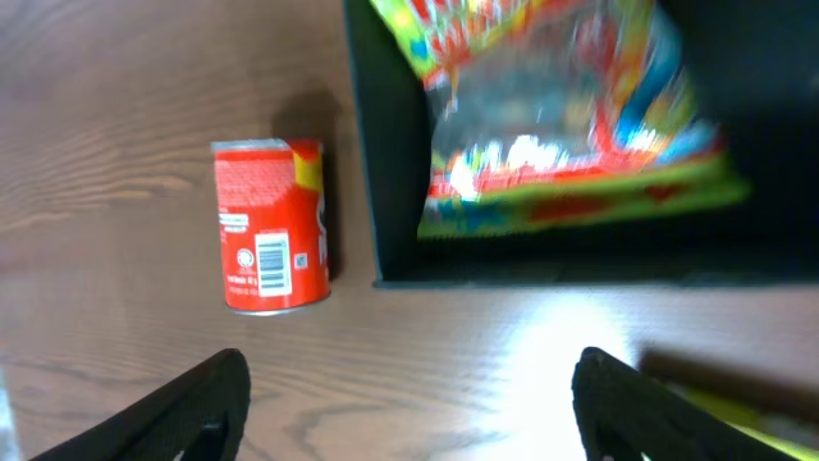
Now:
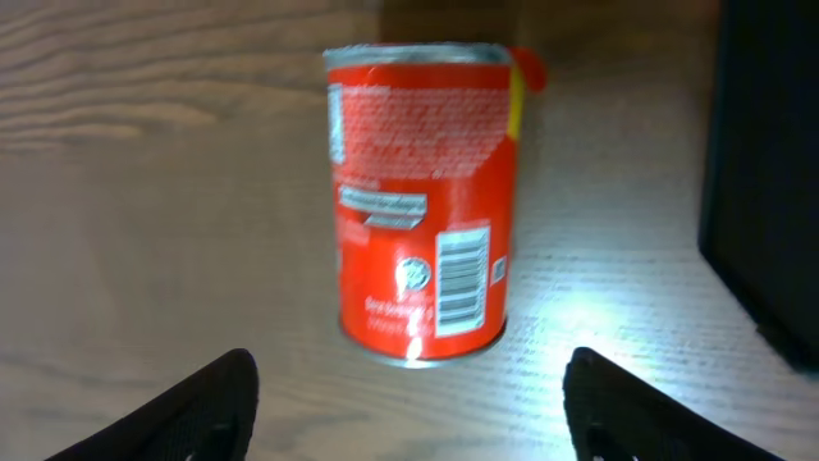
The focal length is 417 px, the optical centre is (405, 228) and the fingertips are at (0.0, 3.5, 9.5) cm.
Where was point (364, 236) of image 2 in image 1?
[224, 238]
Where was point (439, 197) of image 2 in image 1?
[254, 215]
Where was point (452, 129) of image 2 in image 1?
[257, 180]
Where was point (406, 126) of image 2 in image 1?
[235, 178]
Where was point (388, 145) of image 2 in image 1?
[229, 188]
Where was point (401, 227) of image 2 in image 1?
[237, 232]
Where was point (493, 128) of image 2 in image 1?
[282, 179]
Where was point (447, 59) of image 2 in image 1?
[253, 146]
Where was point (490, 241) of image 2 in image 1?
[289, 241]
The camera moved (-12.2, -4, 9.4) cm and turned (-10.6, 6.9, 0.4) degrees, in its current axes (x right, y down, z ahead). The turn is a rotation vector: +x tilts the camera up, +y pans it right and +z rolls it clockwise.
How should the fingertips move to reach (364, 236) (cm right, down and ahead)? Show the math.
Match in image 1: (224, 238)
Lens distortion: small
Corrected for the turn = (224, 238) rotated by (10.6, -6.9, -0.4) degrees = (158, 160)
Disparity in x = 158 - 364 = -206 px
Pixels from centre = 158 - 405 = -247 px
Depth = (focal length * move right - pixels from centre * move ahead) / disparity = (417 * (-12.2) - (-247) * 9.4) / (-206) = (-5087.4 - (-2321.8)) / (-206) = -2765.6 / (-206) = 13.4 cm
Right of the camera = (x - centre x) * depth / focal length = (364 - 405) * 13.4 / 417 = -1.3 cm
Down from the camera = (y - centre y) * depth / focal length = (236 - 228) * 13.4 / 417 = 0.3 cm
Offset = (right, down, depth) - fingertips = (-1.3, 0.3, 13.4) - (0.0, 3.5, 9.5) = (-1.3, -3.2, 3.9) cm
Between the fingers? no
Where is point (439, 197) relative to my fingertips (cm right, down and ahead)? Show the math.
Match in image 1: (254, 215)
Lens distortion: small
Corrected for the turn = (254, 215) rotated by (10.6, -6.9, -0.4) degrees = (189, 135)
Disparity in x = 189 - 439 = -250 px
Pixels from centre = 189 - 405 = -216 px
Depth = (focal length * move right - pixels from centre * move ahead) / disparity = (417 * (-12.2) - (-216) * 9.4) / (-250) = (-5087.4 - (-2030.4)) / (-250) = -3057 / (-250) = 12.2 cm
Right of the camera = (x - centre x) * depth / focal length = (439 - 405) * 12.2 / 417 = 1.0 cm
Down from the camera = (y - centre y) * depth / focal length = (197 - 228) * 12.2 / 417 = -0.9 cm
Offset = (right, down, depth) - fingertips = (1.0, -0.9, 12.2) - (0.0, 3.5, 9.5) = (1.0, -4.4, 2.7) cm
Between the fingers? no
